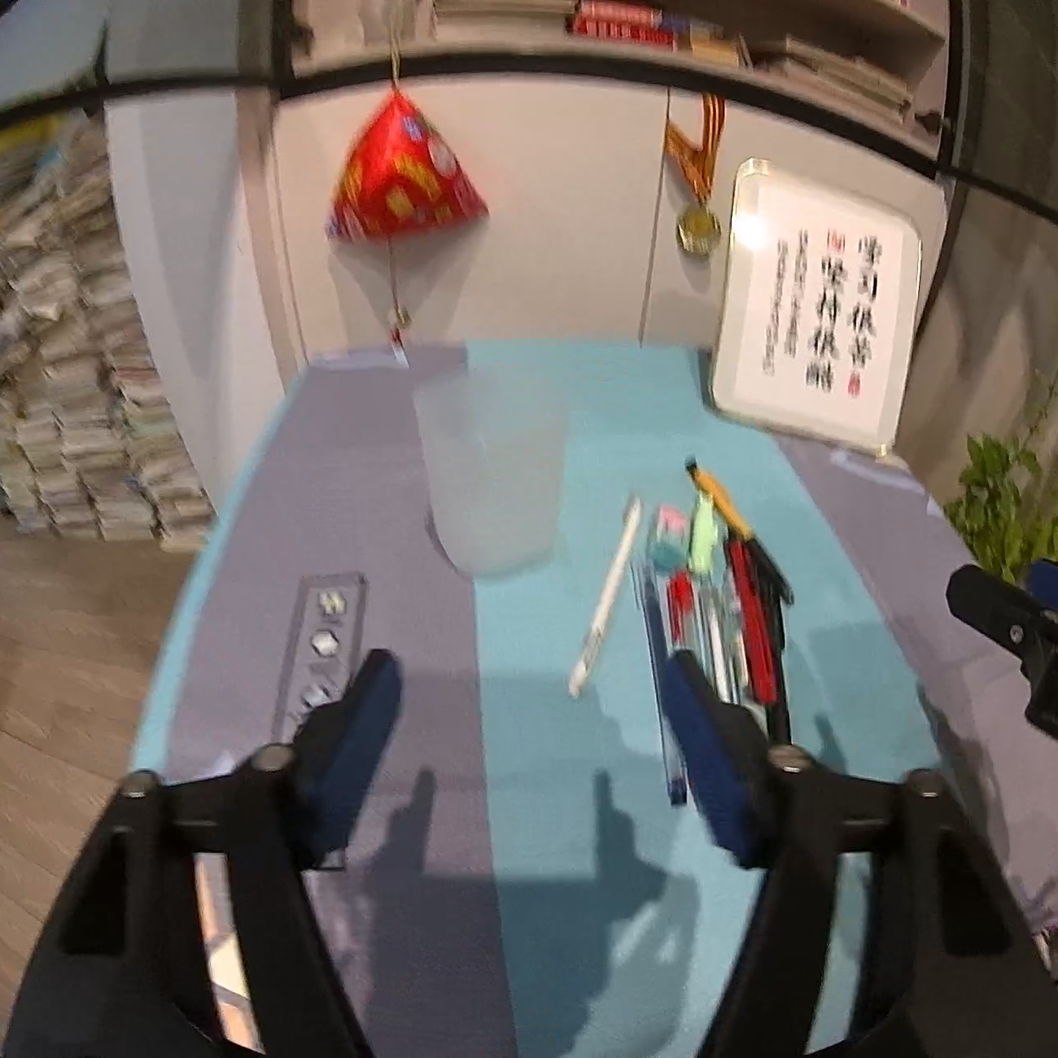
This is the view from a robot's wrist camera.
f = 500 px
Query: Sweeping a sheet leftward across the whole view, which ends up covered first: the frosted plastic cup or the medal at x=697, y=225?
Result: The medal
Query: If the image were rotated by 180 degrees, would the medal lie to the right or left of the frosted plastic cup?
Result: Left
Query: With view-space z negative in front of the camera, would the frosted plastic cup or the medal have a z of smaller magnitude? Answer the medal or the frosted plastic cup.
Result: The frosted plastic cup
